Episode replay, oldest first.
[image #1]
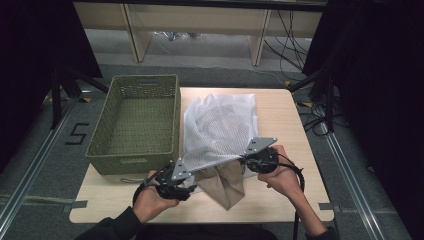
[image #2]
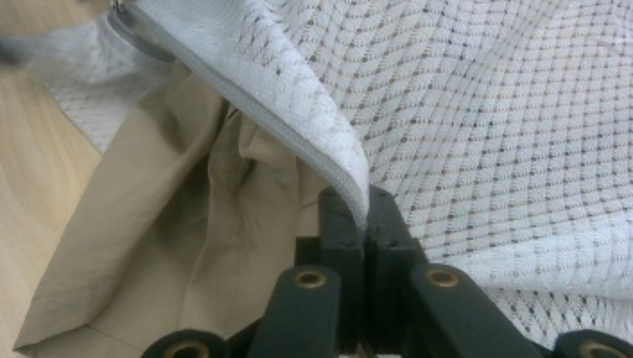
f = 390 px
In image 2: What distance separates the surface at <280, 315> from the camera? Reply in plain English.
From where the picture was taken, the surface at <280, 315> is about 6 centimeters away.

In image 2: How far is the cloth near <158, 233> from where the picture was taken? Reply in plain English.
The range from the camera to the cloth near <158, 233> is 20 centimeters.

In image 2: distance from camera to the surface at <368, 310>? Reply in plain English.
Relative to the camera, the surface at <368, 310> sits at a depth of 8 centimeters.

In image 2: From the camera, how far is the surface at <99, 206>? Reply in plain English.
The surface at <99, 206> is at a depth of 20 centimeters.

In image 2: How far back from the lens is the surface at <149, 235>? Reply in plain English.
From the lens, the surface at <149, 235> is about 20 centimeters away.

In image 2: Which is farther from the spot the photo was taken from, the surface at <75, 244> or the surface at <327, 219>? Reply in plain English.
Ranking the surface at <75, 244> and the surface at <327, 219> by depth, the farther comes out as the surface at <75, 244>.

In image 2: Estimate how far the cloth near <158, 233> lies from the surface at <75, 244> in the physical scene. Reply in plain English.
The distance separating the surface at <75, 244> and the cloth near <158, 233> is roughly 4 centimeters.

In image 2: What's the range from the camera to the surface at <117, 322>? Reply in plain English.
Looking through the camera, the surface at <117, 322> is about 18 centimeters away.

